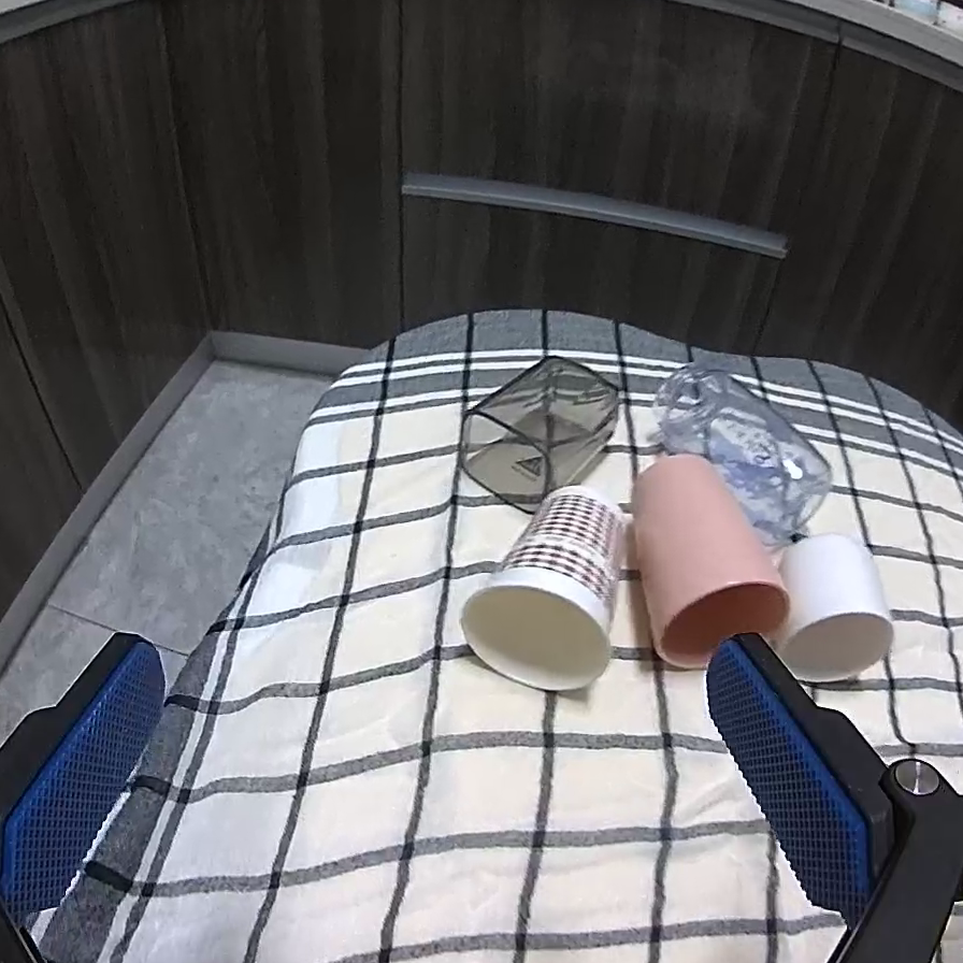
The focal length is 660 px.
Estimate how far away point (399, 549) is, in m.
0.382
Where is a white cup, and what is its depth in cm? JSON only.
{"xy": [833, 635], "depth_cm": 28.6}
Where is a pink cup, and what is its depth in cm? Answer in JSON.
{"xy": [708, 573], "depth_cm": 29.3}
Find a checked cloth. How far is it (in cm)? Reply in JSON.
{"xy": [379, 874], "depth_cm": 24.7}
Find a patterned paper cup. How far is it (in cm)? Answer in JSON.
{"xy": [535, 621], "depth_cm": 29.4}
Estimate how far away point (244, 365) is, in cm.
129.9
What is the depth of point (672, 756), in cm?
28.9
